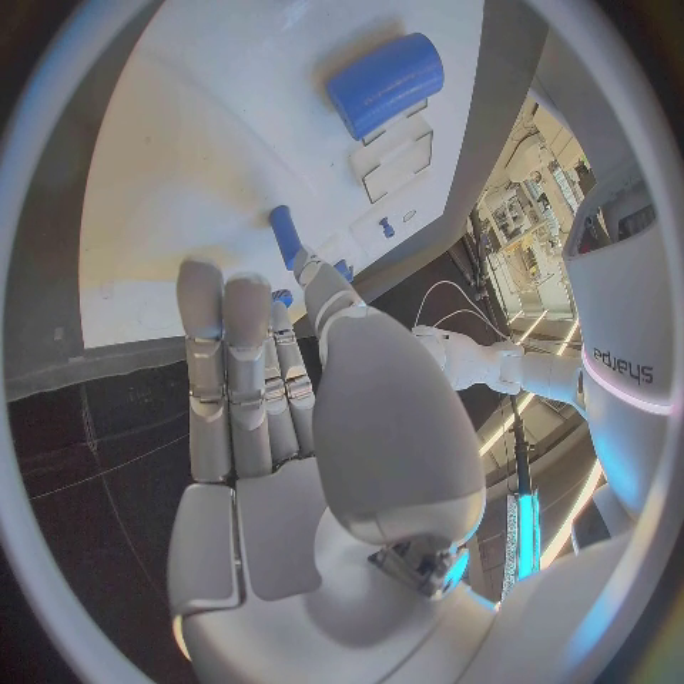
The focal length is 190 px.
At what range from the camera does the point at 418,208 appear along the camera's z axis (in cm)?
24.5

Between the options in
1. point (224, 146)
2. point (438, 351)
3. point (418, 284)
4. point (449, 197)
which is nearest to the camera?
point (224, 146)

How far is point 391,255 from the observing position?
0.379 metres

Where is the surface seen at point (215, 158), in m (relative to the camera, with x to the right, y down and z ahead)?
(-0.068, -0.084, 0.079)

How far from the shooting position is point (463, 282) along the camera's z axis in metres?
0.668

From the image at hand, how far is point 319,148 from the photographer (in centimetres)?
11.0

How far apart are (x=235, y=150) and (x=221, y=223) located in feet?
0.164

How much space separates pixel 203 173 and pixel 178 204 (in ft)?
0.075

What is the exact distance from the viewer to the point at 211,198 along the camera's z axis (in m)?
0.098

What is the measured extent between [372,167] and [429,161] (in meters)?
0.066

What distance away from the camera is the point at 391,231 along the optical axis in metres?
0.220

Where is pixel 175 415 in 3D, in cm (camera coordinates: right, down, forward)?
(-61.8, 22.9, 58.3)

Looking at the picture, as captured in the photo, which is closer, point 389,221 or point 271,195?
point 271,195

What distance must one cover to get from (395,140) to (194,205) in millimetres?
149

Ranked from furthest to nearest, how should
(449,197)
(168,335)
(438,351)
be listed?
(438,351) → (449,197) → (168,335)

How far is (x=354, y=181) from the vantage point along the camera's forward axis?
0.154 metres

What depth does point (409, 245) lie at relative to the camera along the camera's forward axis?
0.379m

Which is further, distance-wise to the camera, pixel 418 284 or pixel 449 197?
pixel 418 284

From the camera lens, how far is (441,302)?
0.713 metres

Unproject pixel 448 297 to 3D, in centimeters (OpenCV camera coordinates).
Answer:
(46.4, -14.7, 70.6)

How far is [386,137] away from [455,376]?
42.1cm

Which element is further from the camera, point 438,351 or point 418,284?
point 418,284

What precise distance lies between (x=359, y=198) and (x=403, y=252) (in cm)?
26.4
